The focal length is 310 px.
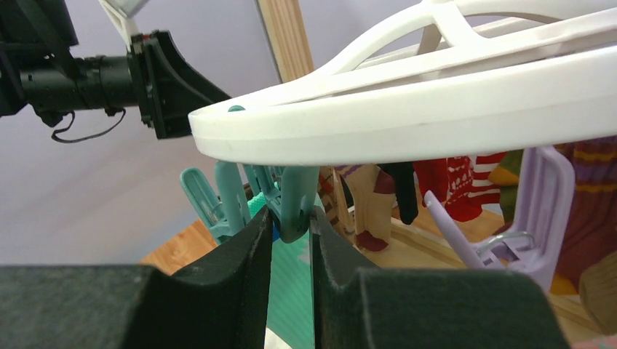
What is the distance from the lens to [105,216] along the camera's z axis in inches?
30.90

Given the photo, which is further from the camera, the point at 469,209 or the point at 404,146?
the point at 469,209

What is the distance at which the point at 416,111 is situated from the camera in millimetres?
84

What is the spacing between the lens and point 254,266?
0.100 meters

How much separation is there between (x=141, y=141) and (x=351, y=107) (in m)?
0.815

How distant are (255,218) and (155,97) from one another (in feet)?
0.843

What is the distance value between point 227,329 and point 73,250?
903 mm

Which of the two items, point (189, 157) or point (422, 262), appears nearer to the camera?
point (422, 262)

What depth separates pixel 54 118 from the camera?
0.345m

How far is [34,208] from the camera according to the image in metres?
0.686

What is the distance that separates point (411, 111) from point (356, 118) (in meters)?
0.015

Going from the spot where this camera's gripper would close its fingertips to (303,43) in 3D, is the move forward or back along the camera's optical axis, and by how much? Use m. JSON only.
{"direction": "forward", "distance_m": 0.245}

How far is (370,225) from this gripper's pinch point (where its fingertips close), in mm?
439

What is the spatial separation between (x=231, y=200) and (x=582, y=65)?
0.142 metres

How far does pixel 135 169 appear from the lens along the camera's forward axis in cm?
79.5

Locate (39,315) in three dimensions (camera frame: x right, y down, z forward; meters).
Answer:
(-0.027, 0.014, 0.031)

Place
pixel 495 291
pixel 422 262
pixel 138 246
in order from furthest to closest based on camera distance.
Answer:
pixel 138 246, pixel 422 262, pixel 495 291

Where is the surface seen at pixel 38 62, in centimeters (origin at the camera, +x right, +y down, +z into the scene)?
(-26.8, -11.0, 31.1)

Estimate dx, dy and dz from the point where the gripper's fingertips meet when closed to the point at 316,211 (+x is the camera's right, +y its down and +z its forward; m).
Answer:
(0.011, -0.002, -0.009)

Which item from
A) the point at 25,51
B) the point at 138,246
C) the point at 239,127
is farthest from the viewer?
the point at 138,246

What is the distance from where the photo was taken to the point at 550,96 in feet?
0.251

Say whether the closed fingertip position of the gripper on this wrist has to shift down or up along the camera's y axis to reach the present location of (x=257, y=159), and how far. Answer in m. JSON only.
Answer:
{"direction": "up", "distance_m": 0.024}

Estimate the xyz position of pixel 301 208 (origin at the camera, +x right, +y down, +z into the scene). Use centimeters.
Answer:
(-0.2, 1.6, 13.9)

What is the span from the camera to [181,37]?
0.763m

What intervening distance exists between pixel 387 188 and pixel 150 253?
0.662 metres

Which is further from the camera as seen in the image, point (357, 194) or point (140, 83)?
point (357, 194)

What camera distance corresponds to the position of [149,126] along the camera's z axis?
0.345 m
